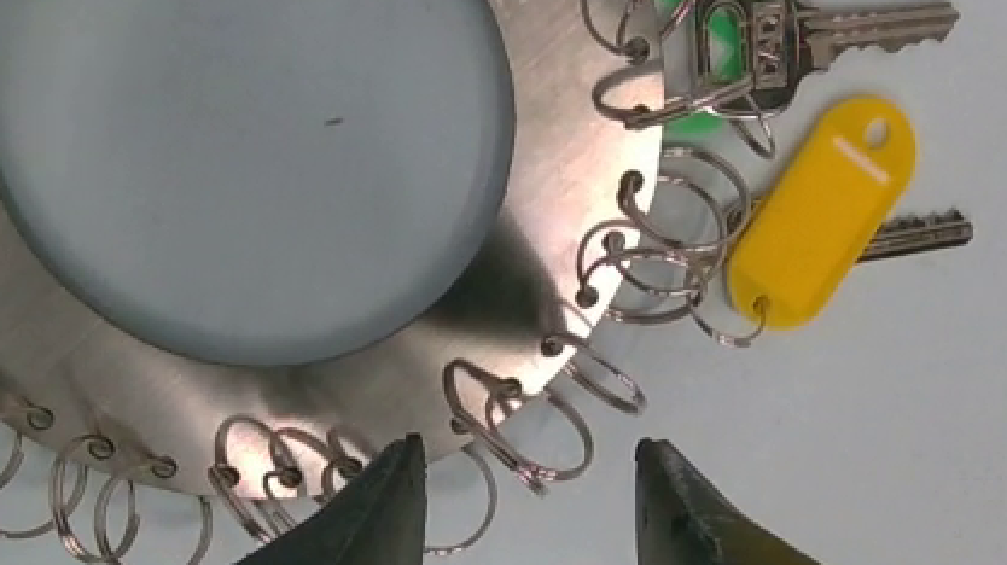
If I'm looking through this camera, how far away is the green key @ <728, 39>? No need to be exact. 17 centimetres
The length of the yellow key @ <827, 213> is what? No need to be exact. 5 centimetres
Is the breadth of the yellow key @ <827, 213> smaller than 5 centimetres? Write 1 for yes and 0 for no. 1
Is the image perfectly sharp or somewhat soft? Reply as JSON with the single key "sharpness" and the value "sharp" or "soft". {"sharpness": "soft"}
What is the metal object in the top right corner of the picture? A key
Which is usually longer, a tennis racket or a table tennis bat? A tennis racket
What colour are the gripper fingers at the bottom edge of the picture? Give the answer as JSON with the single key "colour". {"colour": "black"}
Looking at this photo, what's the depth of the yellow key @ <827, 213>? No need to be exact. 18 centimetres
